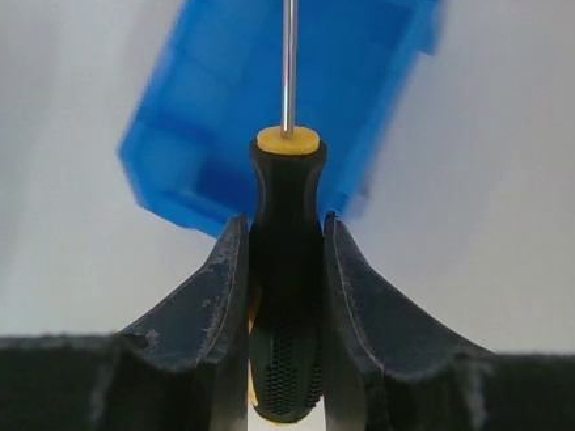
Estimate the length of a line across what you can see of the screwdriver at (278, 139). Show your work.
Physical size: about 1.5 cm
Opposite edges: (254, 139), (320, 140)
Size in pixels = sqrt((320 - 254)^2 + (140 - 139)^2) = 66 px
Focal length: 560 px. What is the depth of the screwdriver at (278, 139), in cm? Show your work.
Depth = focal length * physical size / size in pixels = 560 * 1.5 / 66 = 12.7 cm
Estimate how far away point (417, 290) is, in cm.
41.9
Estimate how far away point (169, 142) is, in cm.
40.0
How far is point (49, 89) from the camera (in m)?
0.518
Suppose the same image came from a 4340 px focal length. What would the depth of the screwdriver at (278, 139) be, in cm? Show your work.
Depth = focal length * physical size / size in pixels = 4340 * 1.5 / 66 = 98.6 cm
